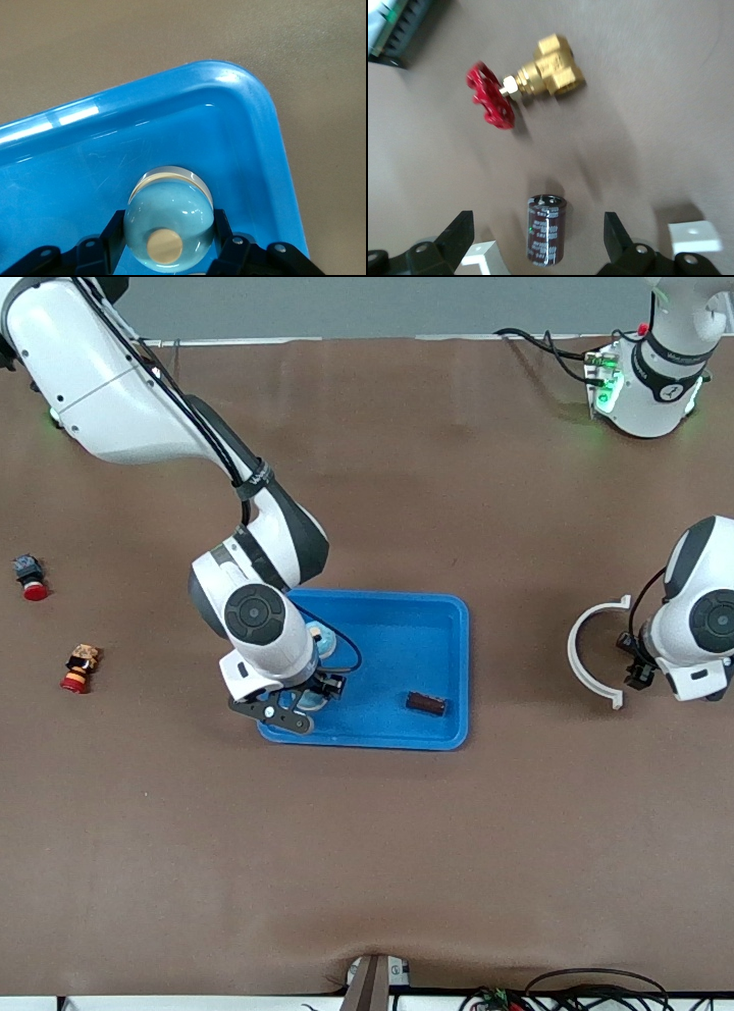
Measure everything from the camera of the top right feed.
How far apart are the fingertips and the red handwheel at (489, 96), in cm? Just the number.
10
